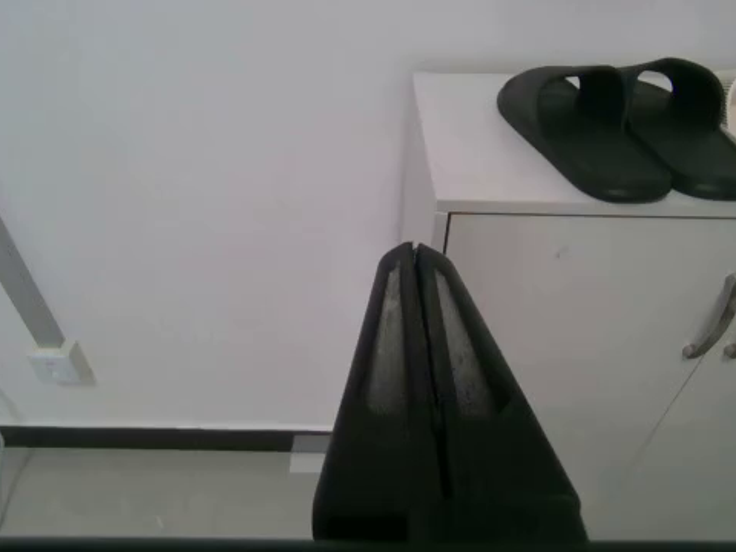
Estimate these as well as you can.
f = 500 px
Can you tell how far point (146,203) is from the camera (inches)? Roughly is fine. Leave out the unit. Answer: 23
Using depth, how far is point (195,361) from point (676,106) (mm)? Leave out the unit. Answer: 661
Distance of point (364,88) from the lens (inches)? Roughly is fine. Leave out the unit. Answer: 20
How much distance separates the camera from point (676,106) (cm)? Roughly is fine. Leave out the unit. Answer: 39
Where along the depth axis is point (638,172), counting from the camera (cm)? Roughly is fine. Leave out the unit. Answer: 30
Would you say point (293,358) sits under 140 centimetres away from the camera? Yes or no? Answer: yes
